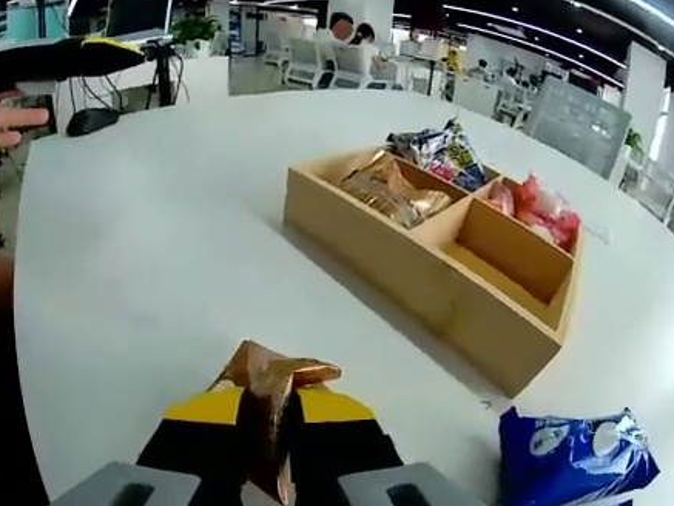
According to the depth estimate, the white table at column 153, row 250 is 19.8 cm from the camera.
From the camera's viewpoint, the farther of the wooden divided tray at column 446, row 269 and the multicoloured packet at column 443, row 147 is the multicoloured packet.
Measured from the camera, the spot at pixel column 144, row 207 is 23.8 cm away.
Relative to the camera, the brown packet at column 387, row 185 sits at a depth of 21.2 cm.
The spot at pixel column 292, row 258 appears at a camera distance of 21.7 cm.
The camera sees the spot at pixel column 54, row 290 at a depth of 14.8 cm.
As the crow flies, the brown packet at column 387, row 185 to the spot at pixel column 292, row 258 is 8.0 cm.
